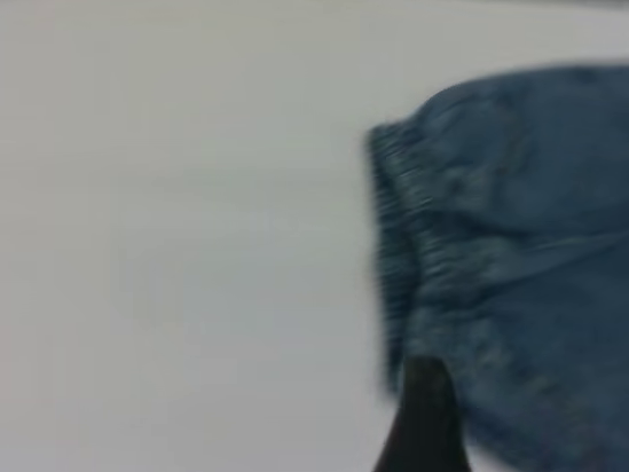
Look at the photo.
dist the surface at 251,293 to the surface at 355,168?
A: 75 mm
B: 138 mm
B: 138 mm

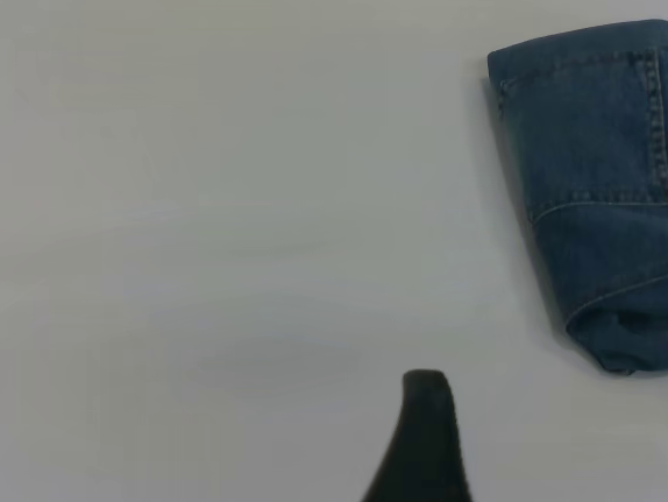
dist the surface at 129,54 to the surface at 510,151?
A: 310 mm
B: 2178 mm
C: 594 mm
D: 1137 mm
A: 310 mm

